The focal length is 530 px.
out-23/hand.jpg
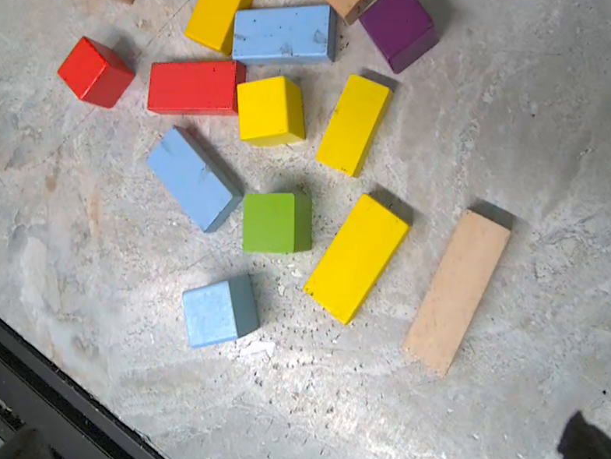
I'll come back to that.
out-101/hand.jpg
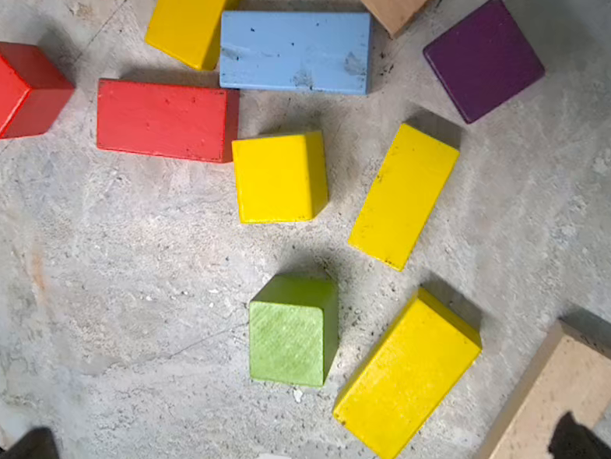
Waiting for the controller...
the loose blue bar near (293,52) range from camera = 206 millimeters
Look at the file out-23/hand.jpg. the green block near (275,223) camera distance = 287 millimeters
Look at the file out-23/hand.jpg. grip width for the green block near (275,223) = 38 millimeters
